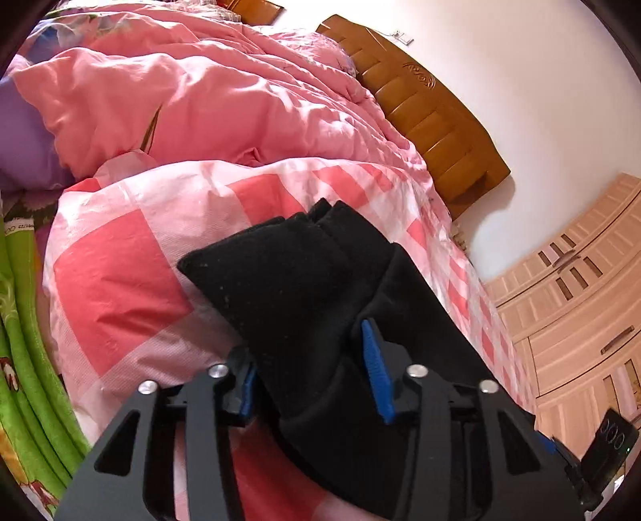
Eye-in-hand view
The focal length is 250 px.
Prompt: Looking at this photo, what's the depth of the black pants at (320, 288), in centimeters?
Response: 13.4 cm.

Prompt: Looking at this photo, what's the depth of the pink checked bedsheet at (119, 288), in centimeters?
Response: 7.8 cm.

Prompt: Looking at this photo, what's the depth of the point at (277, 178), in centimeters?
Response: 18.3 cm.

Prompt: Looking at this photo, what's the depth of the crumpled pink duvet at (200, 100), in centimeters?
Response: 19.8 cm.

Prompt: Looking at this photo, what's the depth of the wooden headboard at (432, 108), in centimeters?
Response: 125.8 cm.

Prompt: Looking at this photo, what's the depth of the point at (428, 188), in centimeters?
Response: 105.1 cm.

